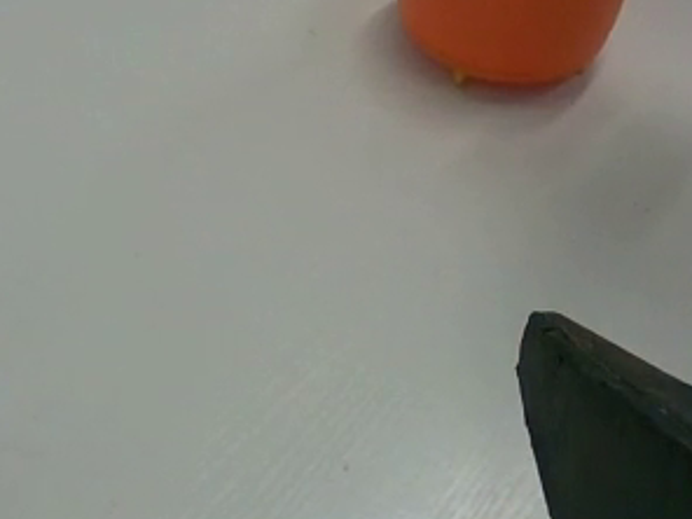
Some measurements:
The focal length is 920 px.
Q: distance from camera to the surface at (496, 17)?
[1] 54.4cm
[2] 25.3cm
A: [1] 54.4cm
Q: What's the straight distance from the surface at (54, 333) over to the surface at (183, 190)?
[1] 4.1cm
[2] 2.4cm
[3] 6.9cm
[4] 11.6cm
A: [4] 11.6cm
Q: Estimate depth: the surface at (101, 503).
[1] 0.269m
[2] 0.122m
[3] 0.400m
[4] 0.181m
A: [3] 0.400m
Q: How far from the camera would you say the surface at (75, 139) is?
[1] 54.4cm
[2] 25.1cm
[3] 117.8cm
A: [1] 54.4cm
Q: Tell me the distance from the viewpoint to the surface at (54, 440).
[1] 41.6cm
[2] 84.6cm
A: [1] 41.6cm
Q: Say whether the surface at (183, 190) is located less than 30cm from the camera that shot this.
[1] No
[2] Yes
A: [1] No
